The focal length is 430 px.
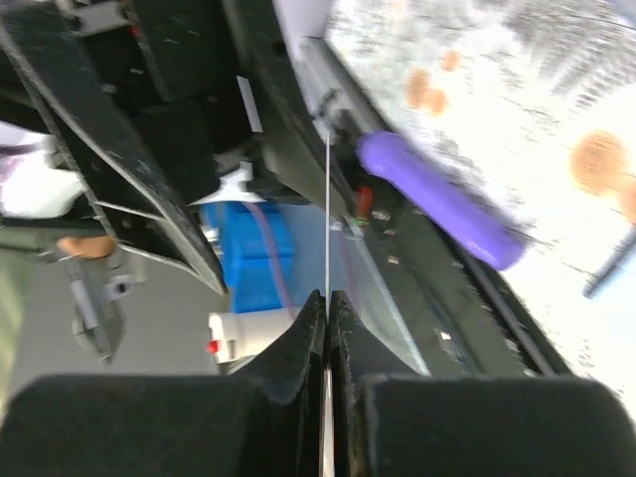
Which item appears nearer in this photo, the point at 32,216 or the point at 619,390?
the point at 619,390

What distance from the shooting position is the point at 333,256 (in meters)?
0.66

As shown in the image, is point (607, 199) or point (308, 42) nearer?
point (607, 199)

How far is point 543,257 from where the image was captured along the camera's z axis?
30.6 centimetres

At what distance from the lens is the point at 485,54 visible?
1.142 ft

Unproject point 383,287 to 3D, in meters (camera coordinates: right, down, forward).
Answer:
(0.080, 0.060, 0.522)

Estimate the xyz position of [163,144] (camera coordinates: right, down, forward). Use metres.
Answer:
(-0.072, -0.044, 0.204)

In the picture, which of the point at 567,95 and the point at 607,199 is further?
the point at 567,95

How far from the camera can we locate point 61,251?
31.98 inches

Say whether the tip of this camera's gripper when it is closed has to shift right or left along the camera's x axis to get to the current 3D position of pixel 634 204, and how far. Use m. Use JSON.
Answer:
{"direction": "right", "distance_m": 0.181}

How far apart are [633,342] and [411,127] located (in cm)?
29.0

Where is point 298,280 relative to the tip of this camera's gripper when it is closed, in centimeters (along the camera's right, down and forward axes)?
(-4.1, 6.2, 68.5)

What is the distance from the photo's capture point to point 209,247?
0.16m

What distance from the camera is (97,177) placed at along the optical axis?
0.603 feet

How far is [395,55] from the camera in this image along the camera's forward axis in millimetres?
473

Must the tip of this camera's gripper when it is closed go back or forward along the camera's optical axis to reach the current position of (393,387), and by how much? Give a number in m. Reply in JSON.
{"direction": "back", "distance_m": 0.117}

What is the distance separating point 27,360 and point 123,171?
8.123 feet

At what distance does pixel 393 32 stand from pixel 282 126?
1.163 feet

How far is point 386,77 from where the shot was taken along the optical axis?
1.621 ft

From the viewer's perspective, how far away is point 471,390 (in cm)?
3.2

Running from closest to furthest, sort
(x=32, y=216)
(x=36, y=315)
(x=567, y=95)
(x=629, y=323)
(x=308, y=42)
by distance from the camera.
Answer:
(x=629, y=323)
(x=567, y=95)
(x=32, y=216)
(x=308, y=42)
(x=36, y=315)

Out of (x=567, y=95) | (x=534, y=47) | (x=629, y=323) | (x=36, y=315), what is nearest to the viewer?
(x=629, y=323)

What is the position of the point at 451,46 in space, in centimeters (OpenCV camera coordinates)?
(12.1, -17.4, 38.6)

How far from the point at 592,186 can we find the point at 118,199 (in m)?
0.27

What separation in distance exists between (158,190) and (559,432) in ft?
0.49

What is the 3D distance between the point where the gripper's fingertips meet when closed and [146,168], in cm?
8.1

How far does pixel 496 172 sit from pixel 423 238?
0.12 meters
